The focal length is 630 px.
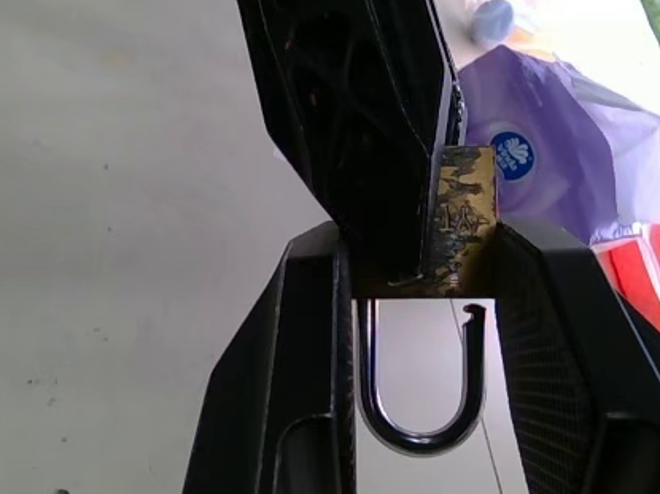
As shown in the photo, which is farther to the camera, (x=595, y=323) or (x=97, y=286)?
(x=97, y=286)

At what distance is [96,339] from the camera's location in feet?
0.59

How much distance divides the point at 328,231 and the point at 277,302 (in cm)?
1.7

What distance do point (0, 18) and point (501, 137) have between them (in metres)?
0.20

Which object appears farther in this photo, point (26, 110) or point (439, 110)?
point (26, 110)

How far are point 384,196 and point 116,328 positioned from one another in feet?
0.39

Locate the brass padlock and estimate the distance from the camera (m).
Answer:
(466,216), 0.092 m

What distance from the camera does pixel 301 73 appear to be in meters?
0.09

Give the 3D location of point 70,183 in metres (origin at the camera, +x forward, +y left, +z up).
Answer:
(0.196, 0.082, 0.020)

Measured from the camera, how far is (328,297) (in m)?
0.08

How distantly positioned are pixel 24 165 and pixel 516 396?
0.16 metres

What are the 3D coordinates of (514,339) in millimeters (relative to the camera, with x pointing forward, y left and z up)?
(84, -24, -12)

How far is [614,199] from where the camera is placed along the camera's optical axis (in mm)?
263

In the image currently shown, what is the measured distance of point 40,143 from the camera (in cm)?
19.4

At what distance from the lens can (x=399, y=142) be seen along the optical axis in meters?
0.09

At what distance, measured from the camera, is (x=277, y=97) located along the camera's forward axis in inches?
3.78

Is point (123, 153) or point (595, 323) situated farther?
point (123, 153)

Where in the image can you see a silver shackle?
(420, 426)

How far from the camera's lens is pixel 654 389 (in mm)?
62
